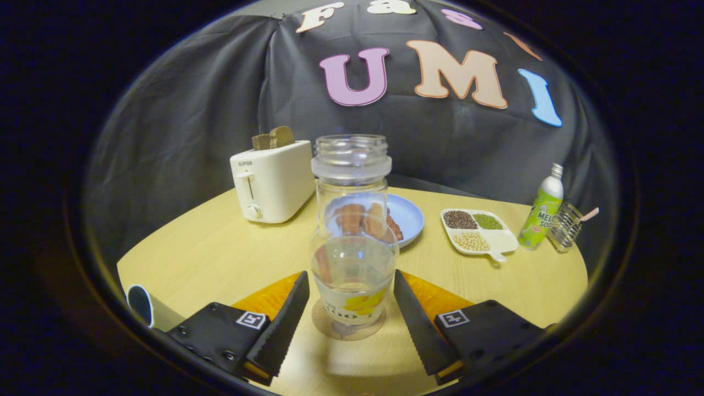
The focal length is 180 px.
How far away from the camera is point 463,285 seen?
184 millimetres

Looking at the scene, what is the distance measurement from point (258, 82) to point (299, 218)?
33.57 inches

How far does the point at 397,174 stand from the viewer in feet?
2.117

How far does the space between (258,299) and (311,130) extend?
74.5 centimetres

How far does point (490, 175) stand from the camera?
48.2cm

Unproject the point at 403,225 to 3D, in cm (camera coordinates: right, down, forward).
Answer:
(8.6, 4.4, 31.5)

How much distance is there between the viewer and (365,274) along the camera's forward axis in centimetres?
9.9

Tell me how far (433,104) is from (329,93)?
39.0 centimetres

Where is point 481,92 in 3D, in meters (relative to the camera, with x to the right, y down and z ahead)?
(0.401, -0.409, 0.346)

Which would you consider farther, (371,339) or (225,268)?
(225,268)

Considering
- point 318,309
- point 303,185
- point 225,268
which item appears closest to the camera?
point 318,309

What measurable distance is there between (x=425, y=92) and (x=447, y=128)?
0.157m

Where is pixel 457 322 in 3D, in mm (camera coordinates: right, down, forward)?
(49, 65, 57)

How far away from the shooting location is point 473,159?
48.9cm

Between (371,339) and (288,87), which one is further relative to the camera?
(288,87)

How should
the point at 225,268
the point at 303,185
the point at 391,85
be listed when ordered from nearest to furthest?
the point at 225,268 → the point at 303,185 → the point at 391,85

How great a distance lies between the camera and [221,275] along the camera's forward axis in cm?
19.9

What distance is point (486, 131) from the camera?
0.415 meters

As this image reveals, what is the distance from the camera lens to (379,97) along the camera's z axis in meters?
0.510

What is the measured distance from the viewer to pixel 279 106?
67.2 centimetres

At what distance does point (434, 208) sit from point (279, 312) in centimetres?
38.4

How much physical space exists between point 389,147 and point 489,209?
0.406 metres

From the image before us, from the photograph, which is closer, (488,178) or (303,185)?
(303,185)
